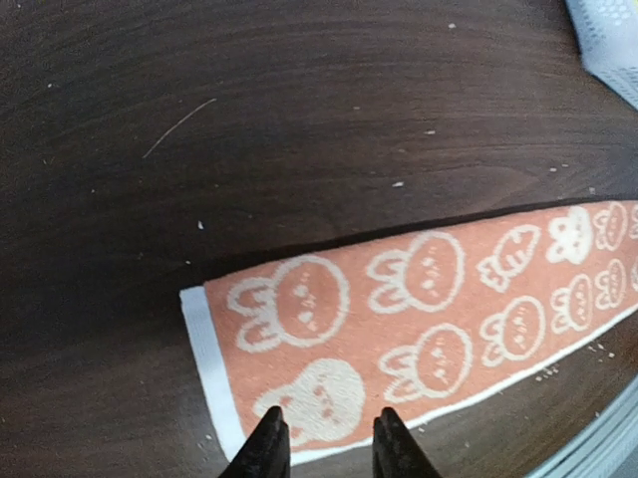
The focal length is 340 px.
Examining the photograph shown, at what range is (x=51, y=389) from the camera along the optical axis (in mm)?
148

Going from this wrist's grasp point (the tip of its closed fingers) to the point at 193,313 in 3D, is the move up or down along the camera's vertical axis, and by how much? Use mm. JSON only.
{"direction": "up", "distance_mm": 20}

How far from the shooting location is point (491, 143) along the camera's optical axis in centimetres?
22.6

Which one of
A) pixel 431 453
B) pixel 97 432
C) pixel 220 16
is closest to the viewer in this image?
pixel 97 432

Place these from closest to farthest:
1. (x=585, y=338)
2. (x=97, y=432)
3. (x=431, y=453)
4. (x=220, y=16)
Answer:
(x=97, y=432)
(x=220, y=16)
(x=431, y=453)
(x=585, y=338)

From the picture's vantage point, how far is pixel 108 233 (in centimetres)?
16.4

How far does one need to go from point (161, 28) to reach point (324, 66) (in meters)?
0.115

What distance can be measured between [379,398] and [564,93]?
332 mm

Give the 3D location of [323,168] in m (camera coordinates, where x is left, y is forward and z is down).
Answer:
(0.002, 0.195, -0.047)

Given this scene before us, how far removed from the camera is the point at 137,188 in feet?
0.554

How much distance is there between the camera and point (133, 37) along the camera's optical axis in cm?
16.8

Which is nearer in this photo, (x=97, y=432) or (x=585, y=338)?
(x=97, y=432)

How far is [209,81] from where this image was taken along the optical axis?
7.10 inches

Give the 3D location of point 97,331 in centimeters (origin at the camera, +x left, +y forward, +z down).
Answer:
(13.4, 16.0, 4.8)

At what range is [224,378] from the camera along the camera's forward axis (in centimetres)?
16.4

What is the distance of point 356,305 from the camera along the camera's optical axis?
0.190m

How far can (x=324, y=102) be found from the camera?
0.645ft

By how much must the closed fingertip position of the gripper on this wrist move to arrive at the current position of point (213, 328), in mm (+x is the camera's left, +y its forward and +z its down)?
(60, 71, -12)

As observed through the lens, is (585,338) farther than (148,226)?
Yes

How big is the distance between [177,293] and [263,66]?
5.80 inches

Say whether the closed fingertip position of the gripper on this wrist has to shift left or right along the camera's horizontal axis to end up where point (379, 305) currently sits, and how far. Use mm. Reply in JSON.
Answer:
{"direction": "right", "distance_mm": 29}

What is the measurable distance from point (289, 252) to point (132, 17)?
0.201 metres

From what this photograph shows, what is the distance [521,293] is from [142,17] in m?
0.336

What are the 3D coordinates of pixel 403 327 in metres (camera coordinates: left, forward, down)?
(-0.046, 0.195, 0.047)

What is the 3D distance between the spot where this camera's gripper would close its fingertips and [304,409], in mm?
89

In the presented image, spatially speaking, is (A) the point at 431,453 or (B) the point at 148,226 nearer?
(B) the point at 148,226

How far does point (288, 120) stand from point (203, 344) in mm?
136
